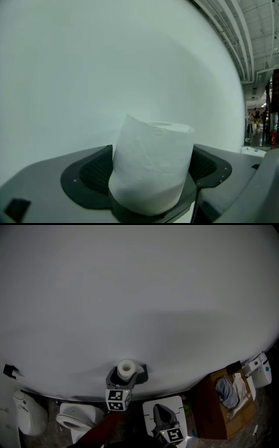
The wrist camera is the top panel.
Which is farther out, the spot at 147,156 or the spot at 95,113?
the spot at 95,113
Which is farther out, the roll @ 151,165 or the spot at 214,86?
the spot at 214,86
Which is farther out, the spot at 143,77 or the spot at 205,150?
the spot at 143,77
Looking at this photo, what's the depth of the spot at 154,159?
71 mm
